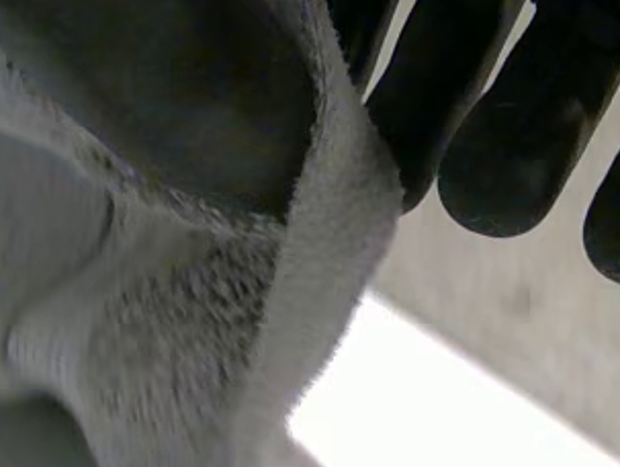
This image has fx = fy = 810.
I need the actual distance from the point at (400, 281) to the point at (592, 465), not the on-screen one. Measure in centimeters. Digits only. 24
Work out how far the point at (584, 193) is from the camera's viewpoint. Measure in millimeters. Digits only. 662
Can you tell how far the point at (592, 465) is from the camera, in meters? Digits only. 0.61
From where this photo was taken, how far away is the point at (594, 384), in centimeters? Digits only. 66
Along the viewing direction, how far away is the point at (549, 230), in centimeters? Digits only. 68
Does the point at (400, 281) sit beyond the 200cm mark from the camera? no
